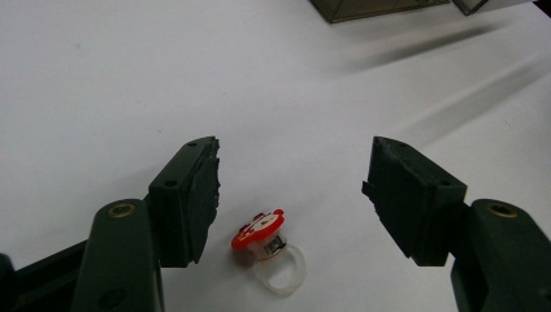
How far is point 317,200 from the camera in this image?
0.146m

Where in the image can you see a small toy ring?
(270, 250)

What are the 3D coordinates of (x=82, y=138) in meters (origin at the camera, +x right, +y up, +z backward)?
(-0.086, 0.008, -0.125)

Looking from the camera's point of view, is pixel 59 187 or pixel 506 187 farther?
pixel 506 187

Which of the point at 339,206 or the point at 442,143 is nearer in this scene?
the point at 339,206

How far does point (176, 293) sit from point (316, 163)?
9.2 cm

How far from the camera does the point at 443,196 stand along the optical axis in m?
0.061

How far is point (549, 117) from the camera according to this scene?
260 mm

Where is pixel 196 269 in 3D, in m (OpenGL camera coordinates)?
(-0.032, -0.046, -0.114)

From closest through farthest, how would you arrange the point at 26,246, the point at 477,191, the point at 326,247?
the point at 26,246 → the point at 326,247 → the point at 477,191

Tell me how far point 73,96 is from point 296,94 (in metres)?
0.118

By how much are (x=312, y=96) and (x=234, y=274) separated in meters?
0.115

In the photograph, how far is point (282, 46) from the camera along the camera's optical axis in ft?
0.639

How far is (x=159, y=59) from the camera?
158 mm

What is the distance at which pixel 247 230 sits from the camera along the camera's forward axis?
0.386 feet

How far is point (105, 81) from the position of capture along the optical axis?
14.1 centimetres

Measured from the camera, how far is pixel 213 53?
172 mm

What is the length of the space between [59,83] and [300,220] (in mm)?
133
